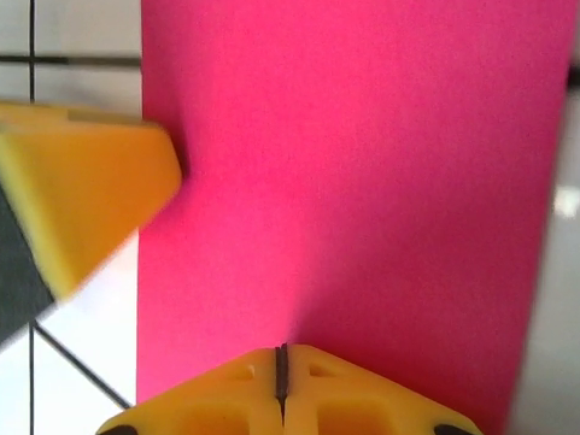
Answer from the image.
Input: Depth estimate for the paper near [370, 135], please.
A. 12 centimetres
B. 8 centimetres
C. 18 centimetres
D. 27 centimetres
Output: B. 8 centimetres
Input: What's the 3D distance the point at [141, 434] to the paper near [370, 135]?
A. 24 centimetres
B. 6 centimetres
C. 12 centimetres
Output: B. 6 centimetres
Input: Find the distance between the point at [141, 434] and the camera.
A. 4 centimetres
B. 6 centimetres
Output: B. 6 centimetres
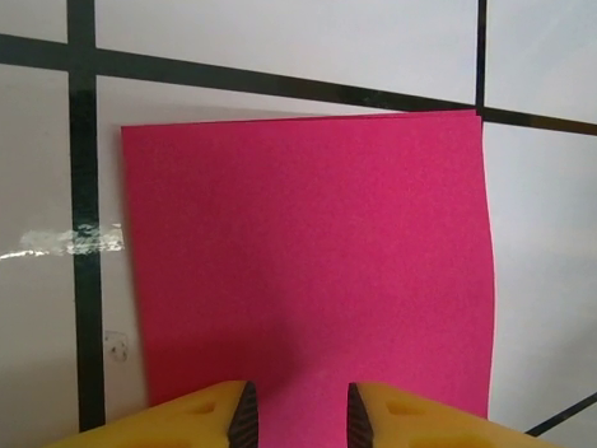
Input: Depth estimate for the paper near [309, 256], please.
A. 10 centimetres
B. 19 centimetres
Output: A. 10 centimetres
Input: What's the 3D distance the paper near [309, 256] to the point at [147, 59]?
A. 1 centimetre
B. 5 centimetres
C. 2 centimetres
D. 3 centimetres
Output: B. 5 centimetres
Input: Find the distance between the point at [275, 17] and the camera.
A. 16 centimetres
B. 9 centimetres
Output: B. 9 centimetres
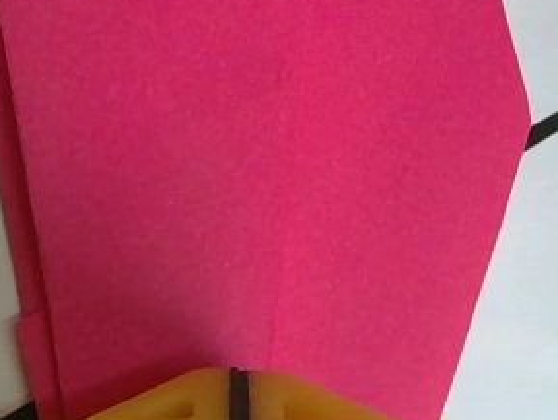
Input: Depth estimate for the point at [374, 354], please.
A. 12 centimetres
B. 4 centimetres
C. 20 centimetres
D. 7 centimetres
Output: A. 12 centimetres
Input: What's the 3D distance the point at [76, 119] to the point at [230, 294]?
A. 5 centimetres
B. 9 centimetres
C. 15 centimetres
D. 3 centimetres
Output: D. 3 centimetres
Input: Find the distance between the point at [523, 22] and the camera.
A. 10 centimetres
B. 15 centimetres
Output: B. 15 centimetres
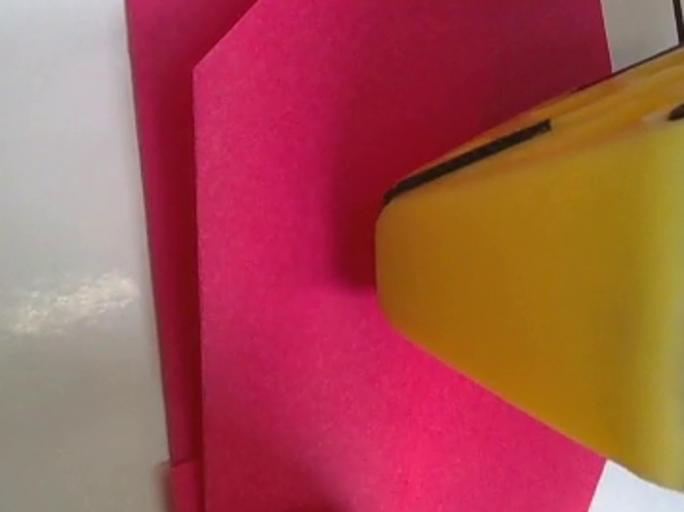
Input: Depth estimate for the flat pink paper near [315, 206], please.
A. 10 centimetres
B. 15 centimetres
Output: A. 10 centimetres
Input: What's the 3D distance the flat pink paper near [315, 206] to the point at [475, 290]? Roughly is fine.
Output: 3 centimetres
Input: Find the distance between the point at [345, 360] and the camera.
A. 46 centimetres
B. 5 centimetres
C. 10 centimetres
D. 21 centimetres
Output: C. 10 centimetres
